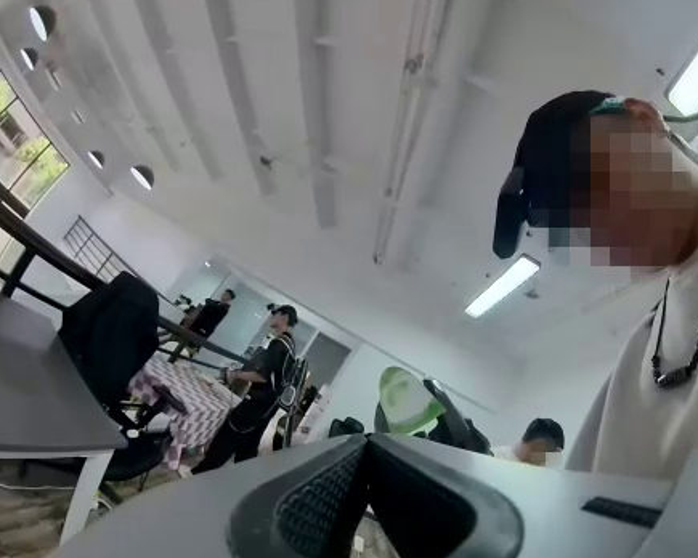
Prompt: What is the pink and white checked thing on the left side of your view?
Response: It looks like a checked tablecloth draped over a table.

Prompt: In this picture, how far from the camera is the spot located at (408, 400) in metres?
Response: 0.20 metres

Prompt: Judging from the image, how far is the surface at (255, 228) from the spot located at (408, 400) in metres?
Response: 4.49 metres

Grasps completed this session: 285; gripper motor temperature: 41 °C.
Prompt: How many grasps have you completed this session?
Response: I have completed 285 grasps this session.

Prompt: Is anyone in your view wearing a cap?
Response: Yes, more than one person.

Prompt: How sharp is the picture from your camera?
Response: Rather soft and slightly blurry.

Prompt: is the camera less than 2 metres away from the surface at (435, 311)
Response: no

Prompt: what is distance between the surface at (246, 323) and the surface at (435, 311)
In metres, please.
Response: 3.84 metres

